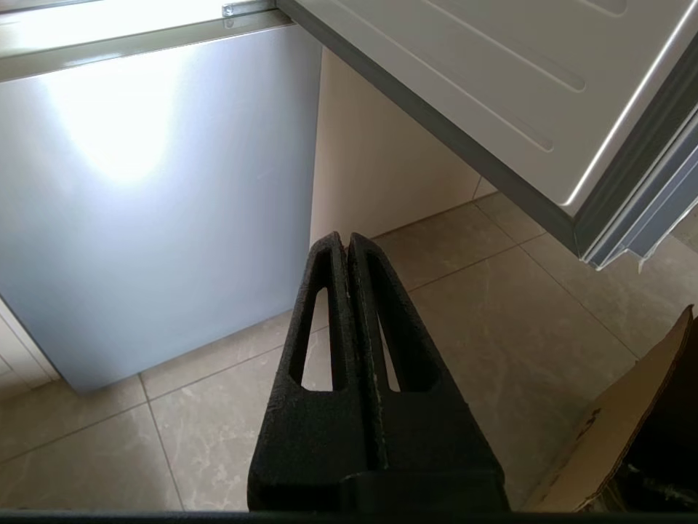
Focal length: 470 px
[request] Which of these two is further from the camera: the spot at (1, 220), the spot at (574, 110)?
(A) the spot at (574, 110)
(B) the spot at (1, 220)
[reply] (B) the spot at (1, 220)
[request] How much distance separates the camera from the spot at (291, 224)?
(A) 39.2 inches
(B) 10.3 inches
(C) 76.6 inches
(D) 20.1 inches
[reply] (A) 39.2 inches
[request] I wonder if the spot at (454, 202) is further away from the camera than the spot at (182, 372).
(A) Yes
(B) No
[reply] (A) Yes
